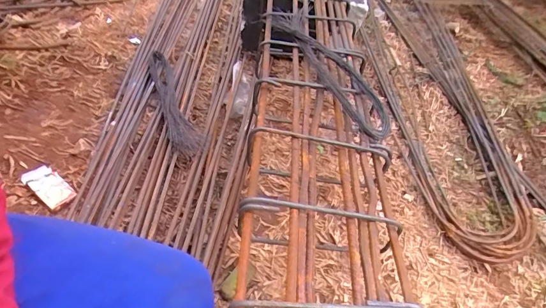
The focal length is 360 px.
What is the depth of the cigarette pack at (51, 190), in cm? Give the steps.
Endpoints: (32, 170), (67, 203)
True size ~ 9.6 cm
Size in pixels = sqrt((67 - 32)**2 + (203 - 170)**2) = 48 px
Distance = focal length * true size / size in pixels = 360 * 9.6 / 48 = 72.0 cm
